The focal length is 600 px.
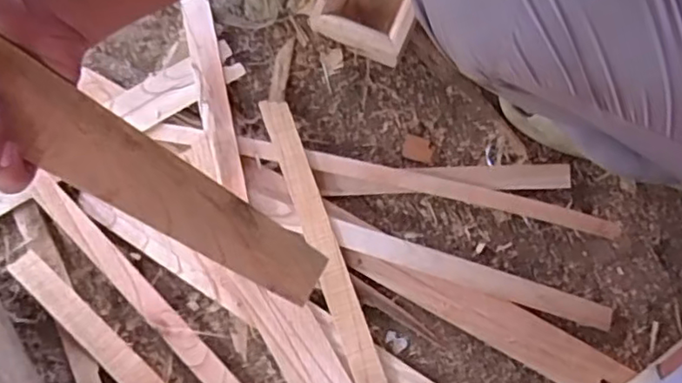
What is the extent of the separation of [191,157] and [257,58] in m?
0.154

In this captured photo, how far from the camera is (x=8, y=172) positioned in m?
0.380

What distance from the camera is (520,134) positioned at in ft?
2.419

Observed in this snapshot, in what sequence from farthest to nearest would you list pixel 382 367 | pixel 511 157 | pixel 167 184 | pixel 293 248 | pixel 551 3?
pixel 511 157 → pixel 382 367 → pixel 293 248 → pixel 167 184 → pixel 551 3

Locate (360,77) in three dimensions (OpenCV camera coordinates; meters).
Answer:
(0.025, -0.144, 0.757)

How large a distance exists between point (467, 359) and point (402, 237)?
6.24 inches

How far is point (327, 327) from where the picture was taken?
683 mm

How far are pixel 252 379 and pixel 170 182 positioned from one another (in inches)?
11.87

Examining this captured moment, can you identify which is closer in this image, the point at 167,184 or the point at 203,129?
the point at 167,184

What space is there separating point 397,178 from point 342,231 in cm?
9.2

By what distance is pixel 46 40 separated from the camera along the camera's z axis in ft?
1.272

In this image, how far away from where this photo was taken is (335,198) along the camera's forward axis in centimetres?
72.5

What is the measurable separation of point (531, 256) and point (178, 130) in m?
0.451

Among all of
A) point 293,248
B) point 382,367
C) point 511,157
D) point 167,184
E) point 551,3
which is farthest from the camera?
point 511,157

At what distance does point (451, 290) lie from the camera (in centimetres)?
69.2

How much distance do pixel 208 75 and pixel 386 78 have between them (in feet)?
0.720

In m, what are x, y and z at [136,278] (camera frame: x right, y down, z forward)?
(-0.229, 0.097, 0.689)

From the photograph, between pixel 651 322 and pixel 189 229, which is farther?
pixel 651 322

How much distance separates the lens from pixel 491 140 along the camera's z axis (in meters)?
0.739

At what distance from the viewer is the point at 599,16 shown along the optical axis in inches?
14.99

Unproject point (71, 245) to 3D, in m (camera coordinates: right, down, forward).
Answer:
(-0.307, 0.062, 0.707)

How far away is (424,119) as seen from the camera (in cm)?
74.9

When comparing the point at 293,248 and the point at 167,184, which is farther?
the point at 293,248
